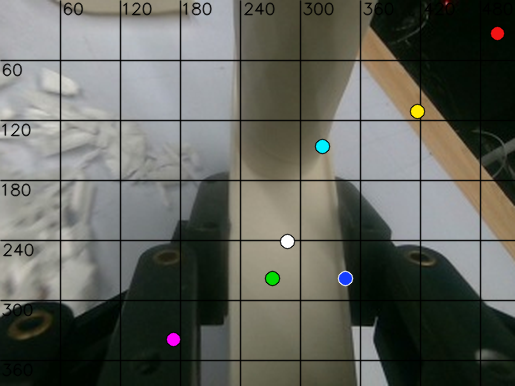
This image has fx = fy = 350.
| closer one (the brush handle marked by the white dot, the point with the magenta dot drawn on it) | The point with the magenta dot drawn on it. |
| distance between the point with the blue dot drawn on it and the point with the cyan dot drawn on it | 0.04m. |
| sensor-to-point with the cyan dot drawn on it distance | 0.10m. |
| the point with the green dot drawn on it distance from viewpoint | 0.08m. |
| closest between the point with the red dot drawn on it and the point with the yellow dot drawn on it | The point with the yellow dot drawn on it. |
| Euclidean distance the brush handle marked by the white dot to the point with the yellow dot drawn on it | 0.33m. |
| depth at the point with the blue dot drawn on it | 0.08m. |
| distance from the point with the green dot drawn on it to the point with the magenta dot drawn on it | 0.03m. |
